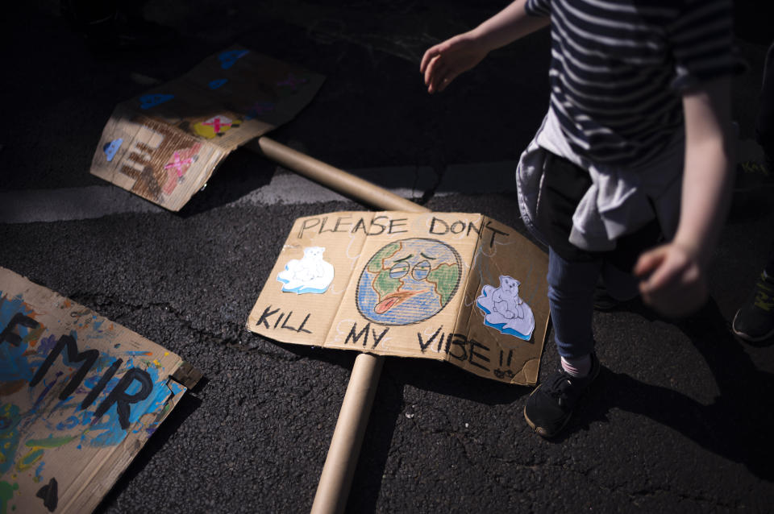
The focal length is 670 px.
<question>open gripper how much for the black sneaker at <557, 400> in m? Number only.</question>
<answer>0.08</answer>
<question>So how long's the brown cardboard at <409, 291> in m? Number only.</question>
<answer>0.56</answer>
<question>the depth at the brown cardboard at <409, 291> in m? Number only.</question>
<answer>1.32</answer>
